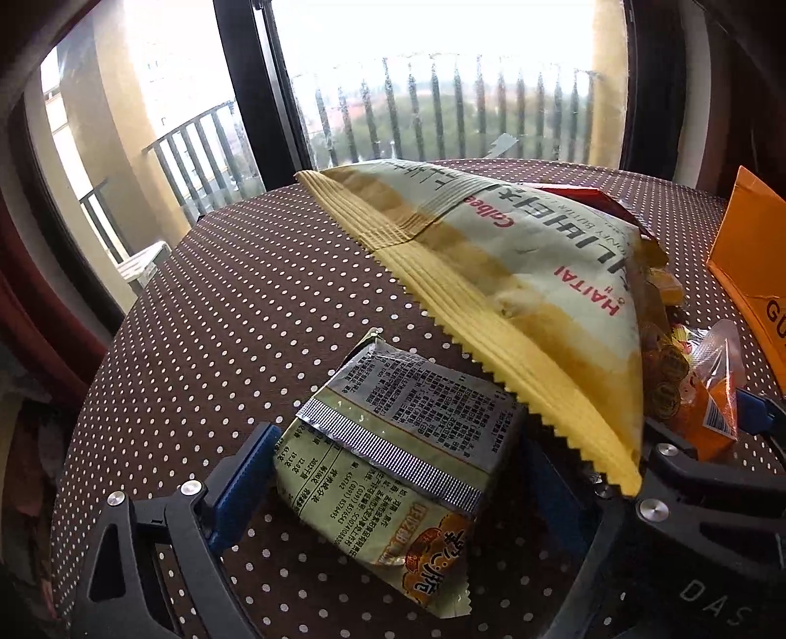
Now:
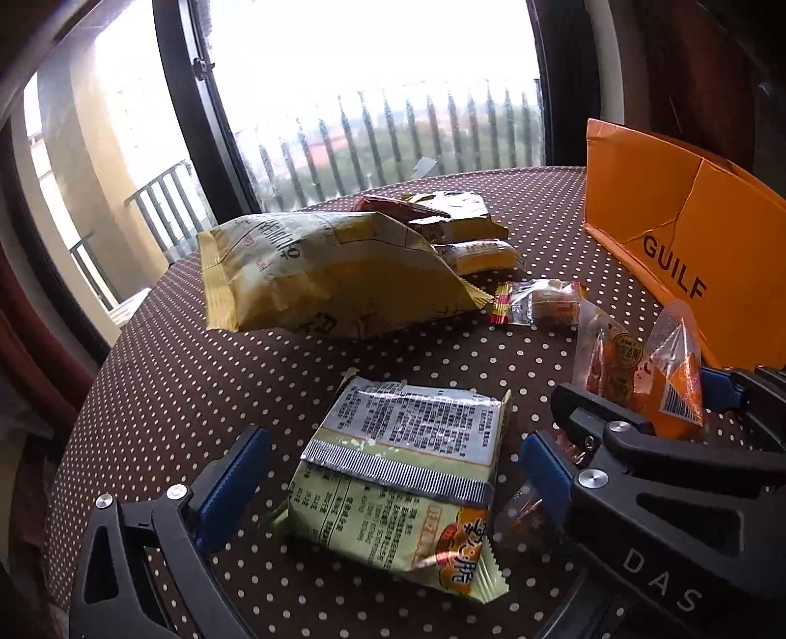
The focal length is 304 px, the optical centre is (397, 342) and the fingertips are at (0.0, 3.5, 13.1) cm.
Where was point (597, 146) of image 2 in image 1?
[744, 195]
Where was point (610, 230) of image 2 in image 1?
[737, 279]
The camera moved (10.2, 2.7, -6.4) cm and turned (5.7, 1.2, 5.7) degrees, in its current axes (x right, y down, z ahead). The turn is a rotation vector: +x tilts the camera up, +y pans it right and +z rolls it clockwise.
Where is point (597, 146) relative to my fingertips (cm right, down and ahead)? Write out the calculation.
Same point in image 1: (744, 195)
Lens distortion: too large to triangulate
Depth by eye ≈ 17.3 cm
Right of the camera ≈ 16.8 cm
Down from the camera ≈ -16.4 cm
Offset = (right, down, depth) - fingertips = (16.8, -16.4, 17.3) - (0.0, 3.5, 13.1) = (16.8, -19.9, 4.2) cm
Between the fingers? no
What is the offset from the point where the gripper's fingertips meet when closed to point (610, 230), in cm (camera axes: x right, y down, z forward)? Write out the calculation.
Same point in image 1: (737, 279)
Lens distortion: too large to triangulate
Depth by eye ≈ 20.6 cm
Right of the camera ≈ 18.8 cm
Down from the camera ≈ -9.9 cm
Offset = (right, down, depth) - fingertips = (18.8, -9.9, 20.6) - (0.0, 3.5, 13.1) = (18.8, -13.4, 7.5) cm
Between the fingers? no
